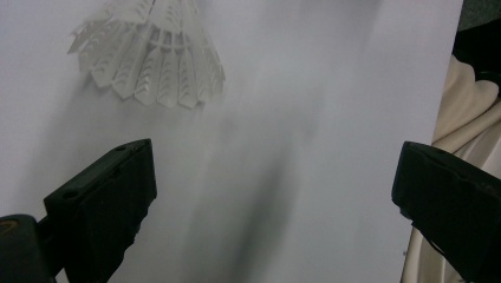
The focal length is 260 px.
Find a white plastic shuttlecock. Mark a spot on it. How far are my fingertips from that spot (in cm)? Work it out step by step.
Where the fingertips would meet: at (272, 158), depth: about 11.4 cm
White plastic shuttlecock: at (143, 46), depth: about 14.4 cm
Forward = object depth - fingertip depth = 14.4 - 11.4 = 3.0 cm
Right of the fingertips: about -7.0 cm
Down from the fingertips: about -6.1 cm
Straight-line distance = sqrt(forward^2 + right^2 + down^2) = sqrt(3.0^2 + (-7.0)^2 + (-6.1)^2) = 9.8 cm
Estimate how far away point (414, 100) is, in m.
0.17
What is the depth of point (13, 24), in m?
0.14
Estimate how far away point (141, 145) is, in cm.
8.6
